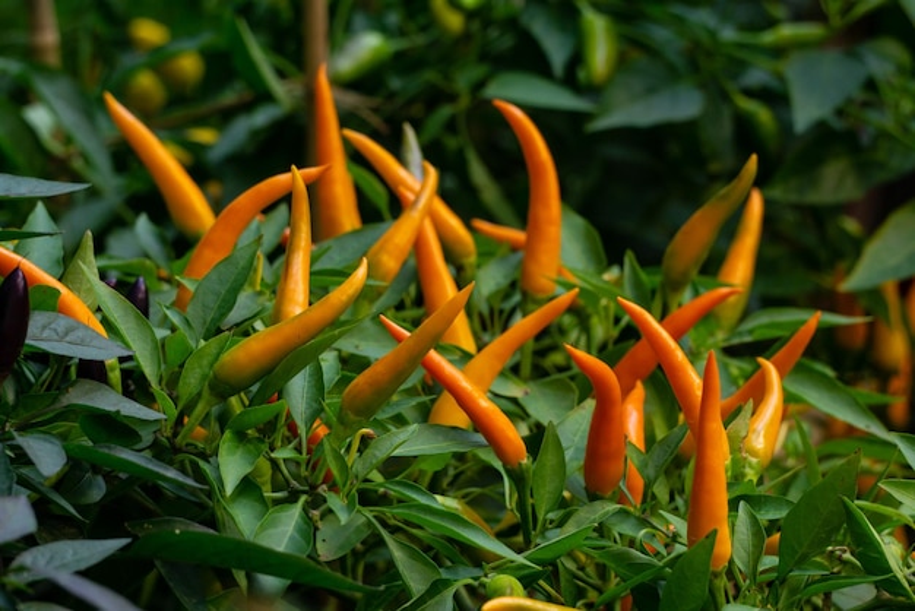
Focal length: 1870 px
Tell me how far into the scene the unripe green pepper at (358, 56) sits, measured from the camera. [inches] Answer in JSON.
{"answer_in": 39.1}
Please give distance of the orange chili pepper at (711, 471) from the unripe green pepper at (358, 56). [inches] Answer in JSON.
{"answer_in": 20.5}
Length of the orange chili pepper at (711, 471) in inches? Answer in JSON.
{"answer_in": 2.4}
